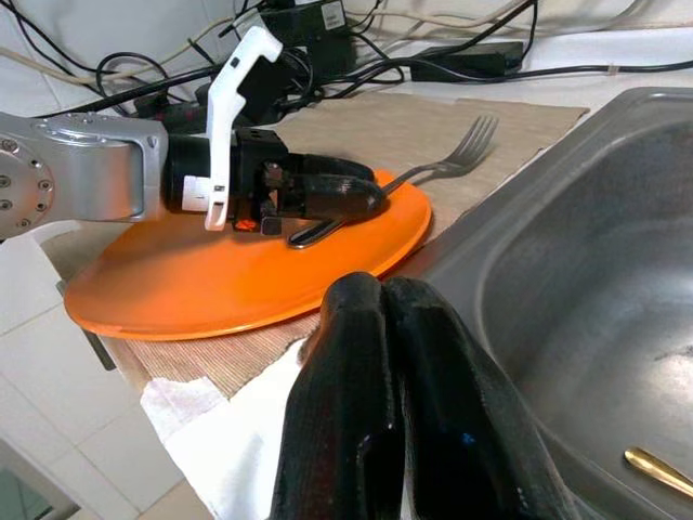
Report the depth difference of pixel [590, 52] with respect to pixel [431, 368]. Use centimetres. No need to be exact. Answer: 41 centimeters behind.
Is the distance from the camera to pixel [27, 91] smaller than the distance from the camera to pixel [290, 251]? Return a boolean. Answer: False
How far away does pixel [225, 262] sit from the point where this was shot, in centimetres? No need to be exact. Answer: Depth: 29 centimeters.
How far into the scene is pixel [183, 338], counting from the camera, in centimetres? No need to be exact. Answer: Approximately 22 centimeters.
